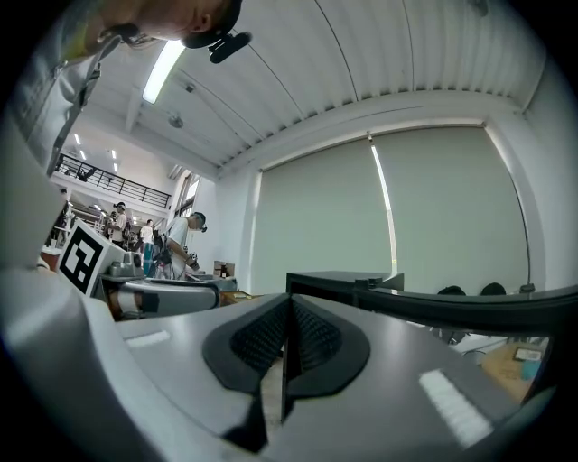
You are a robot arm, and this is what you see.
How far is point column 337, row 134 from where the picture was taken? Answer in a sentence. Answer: From the viewpoint of this photo, point column 337, row 134 is 58.2 in away.
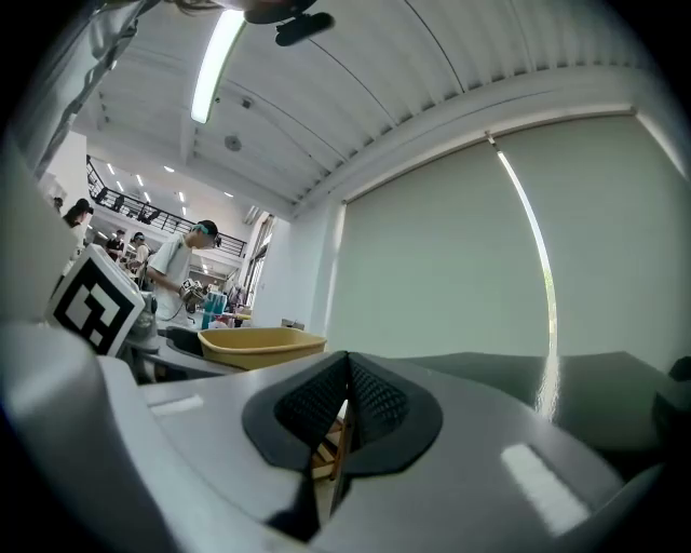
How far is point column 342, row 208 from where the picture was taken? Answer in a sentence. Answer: From the viewpoint of this photo, point column 342, row 208 is 81.9 in away.
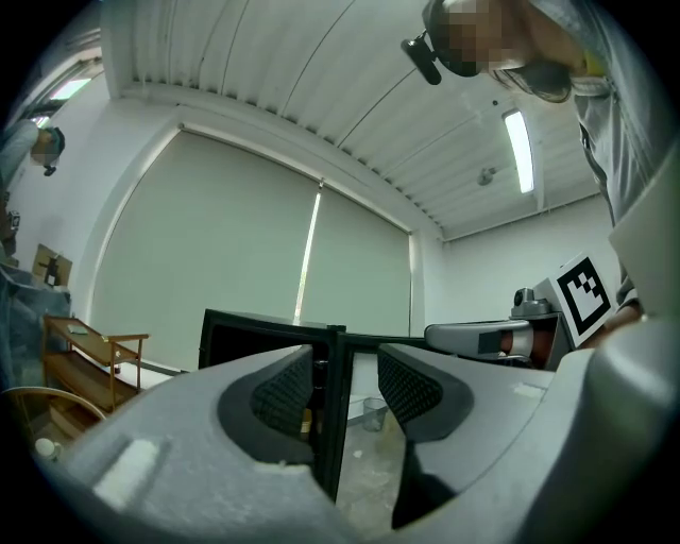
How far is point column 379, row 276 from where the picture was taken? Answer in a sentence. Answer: From the viewpoint of this photo, point column 379, row 276 is 81.5 in away.
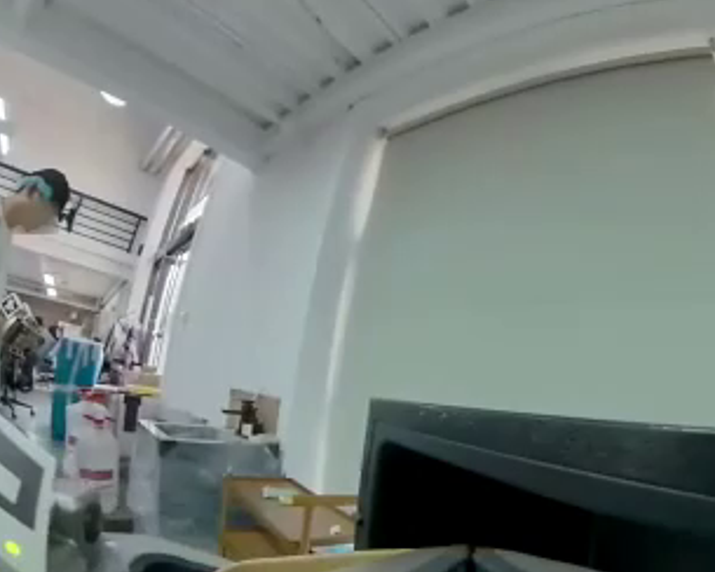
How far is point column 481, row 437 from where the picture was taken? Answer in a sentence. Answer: From the viewpoint of this photo, point column 481, row 437 is 6.5 in away.
